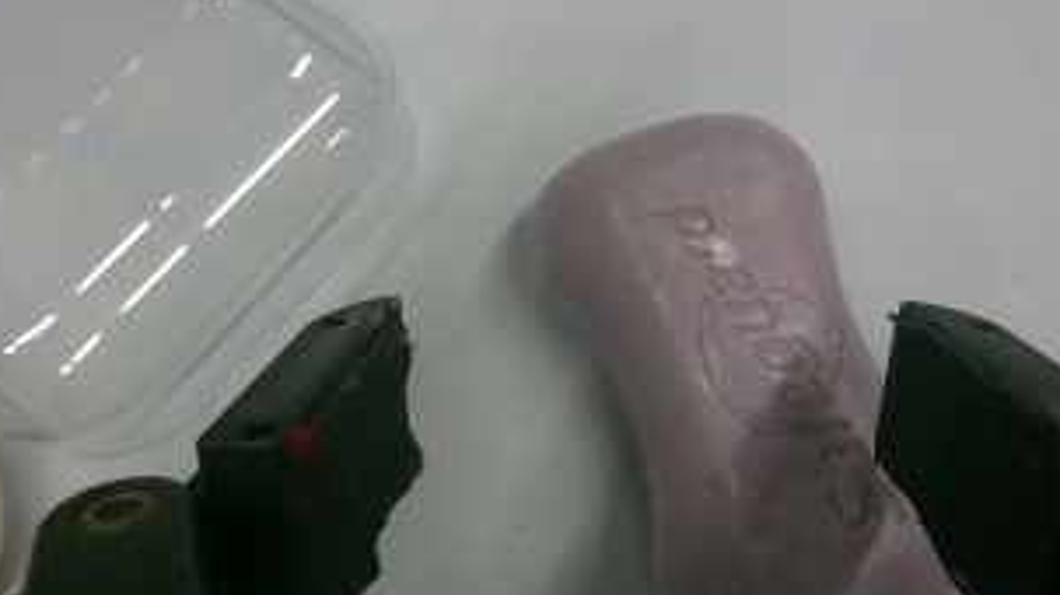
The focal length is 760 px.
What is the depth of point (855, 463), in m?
0.108
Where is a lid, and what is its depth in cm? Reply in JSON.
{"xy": [127, 127], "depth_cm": 15.6}
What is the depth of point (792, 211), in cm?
11.9
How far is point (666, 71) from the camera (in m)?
0.162
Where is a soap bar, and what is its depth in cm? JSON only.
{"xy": [683, 229], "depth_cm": 11.7}
